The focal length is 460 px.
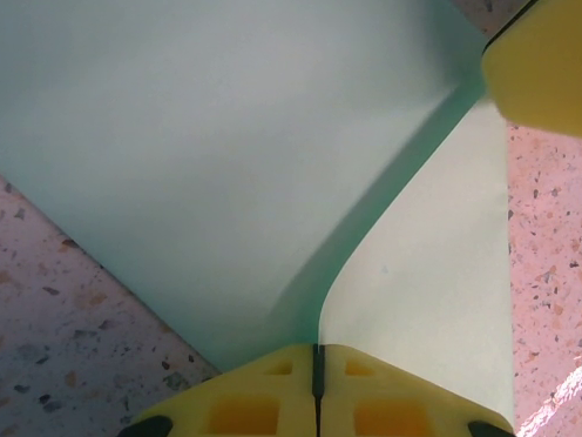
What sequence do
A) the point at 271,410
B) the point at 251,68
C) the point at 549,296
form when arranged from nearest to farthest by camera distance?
the point at 271,410
the point at 251,68
the point at 549,296

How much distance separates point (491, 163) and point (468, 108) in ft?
0.049

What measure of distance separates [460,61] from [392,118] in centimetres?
2.4

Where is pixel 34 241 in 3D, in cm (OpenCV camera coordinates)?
(-4.6, 0.4, 8.3)

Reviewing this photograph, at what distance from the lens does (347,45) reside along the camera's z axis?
0.328ft

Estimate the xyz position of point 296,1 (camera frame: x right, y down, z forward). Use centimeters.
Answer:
(0.1, -4.7, 9.7)

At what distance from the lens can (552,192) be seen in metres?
0.116

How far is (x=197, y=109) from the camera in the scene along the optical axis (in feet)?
0.299

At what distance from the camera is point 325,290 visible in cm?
9.8

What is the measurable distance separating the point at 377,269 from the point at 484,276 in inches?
1.15

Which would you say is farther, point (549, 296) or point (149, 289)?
point (549, 296)

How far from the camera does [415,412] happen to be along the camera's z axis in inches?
2.67

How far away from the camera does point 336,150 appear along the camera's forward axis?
3.91 inches

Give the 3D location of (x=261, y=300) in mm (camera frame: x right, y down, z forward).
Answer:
(-6, 17, 95)

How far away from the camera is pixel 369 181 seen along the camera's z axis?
10.1 cm

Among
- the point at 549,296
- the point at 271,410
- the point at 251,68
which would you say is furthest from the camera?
the point at 549,296

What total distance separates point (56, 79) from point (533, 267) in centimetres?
11.6

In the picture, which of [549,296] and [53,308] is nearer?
[53,308]

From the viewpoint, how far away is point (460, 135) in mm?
108

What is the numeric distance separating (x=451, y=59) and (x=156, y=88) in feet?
0.226

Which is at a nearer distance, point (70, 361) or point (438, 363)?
point (70, 361)

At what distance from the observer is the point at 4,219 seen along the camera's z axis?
0.269ft
